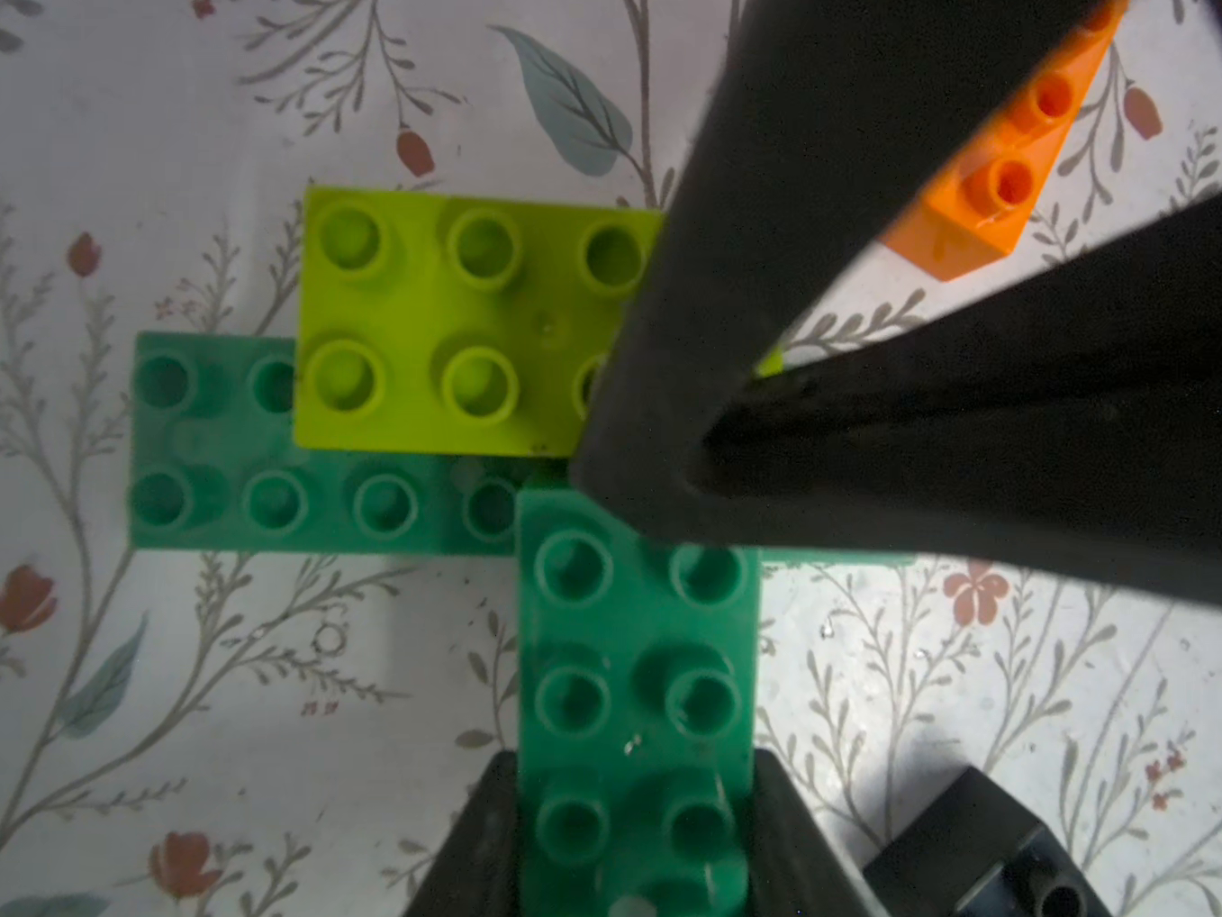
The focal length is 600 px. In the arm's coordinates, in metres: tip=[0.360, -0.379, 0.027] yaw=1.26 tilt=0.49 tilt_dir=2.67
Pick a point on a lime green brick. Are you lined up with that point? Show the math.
Lime green brick: pixel (466, 323)
Where the gripper would land: (642, 778)
Gap right in the image ≈ -0.024 m
Gap up in the image ≈ 0.064 m
Image right, in the arm's axes = (cos(yaw), sin(yaw)) = (cos(1.26), sin(1.26)) = (0.306, 0.952)
Image up, in the arm's axes = (-sin(yaw), cos(yaw)) = (-0.952, 0.306)
Move = gap right × image right + gap up × image up = -0.024 × (0.306, 0.952) + 0.064 × (-0.952, 0.306) = (-0.068, -0.003) m
New position = tip + move = (0.360, -0.379) + (-0.068, -0.003) = (0.292, -0.382) m
Length of the move = √((-0.068)² + (-0.003)²) = 0.068 m
Lined up (within 0.02 m)? 0.068 ≥ 0.02, so no
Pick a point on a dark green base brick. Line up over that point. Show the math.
Dark green base brick: pixel (258, 464)
Where the gripper would land: (642, 778)
Gap right in the image ≈ -0.061 m
Gap up in the image ≈ 0.047 m
Image right, in the arm's axes = (cos(yaw), sin(yaw)) = (cos(1.26), sin(1.26)) = (0.306, 0.952)
Image up, in the arm's axes = (-sin(yaw), cos(yaw)) = (-0.952, 0.306)
Move = gap right × image right + gap up × image up = -0.061 × (0.306, 0.952) + 0.047 × (-0.952, 0.306) = (-0.063, -0.044) m
New position = tip + move = (0.360, -0.379) + (-0.063, -0.044) = (0.297, -0.423) m
Length of the move = √((-0.063)² + (-0.044)²) = 0.077 m
Lined up already (within 0.02 m)? 0.077 ≥ 0.02, so no
